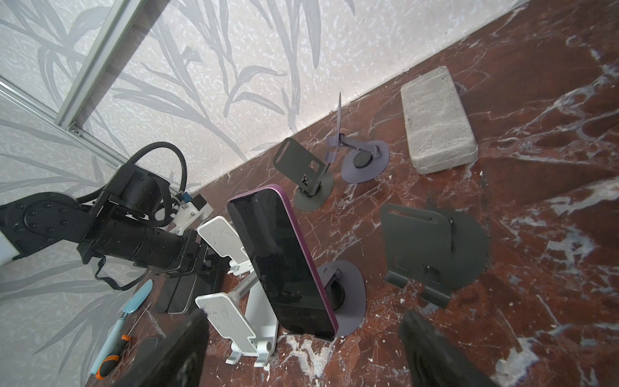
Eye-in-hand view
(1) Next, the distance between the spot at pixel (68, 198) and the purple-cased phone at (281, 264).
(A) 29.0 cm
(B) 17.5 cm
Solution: A
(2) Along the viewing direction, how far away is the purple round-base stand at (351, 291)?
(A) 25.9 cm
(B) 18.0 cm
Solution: A
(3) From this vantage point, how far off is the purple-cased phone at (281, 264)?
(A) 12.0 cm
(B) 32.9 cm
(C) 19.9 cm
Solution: C
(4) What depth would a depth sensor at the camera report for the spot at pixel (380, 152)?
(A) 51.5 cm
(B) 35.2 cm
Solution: B
